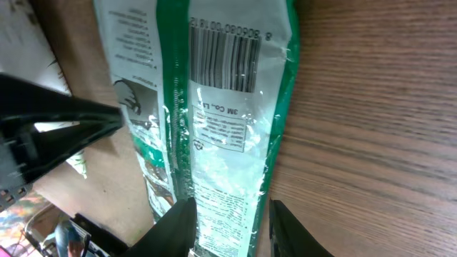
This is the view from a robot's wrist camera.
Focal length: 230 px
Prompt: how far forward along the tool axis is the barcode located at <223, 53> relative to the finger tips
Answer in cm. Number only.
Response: 4.1

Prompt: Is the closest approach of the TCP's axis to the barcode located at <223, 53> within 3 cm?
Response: No

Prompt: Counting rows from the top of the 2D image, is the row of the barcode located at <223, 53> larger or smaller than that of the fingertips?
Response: Smaller

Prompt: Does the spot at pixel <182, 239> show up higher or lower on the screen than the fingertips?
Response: Lower

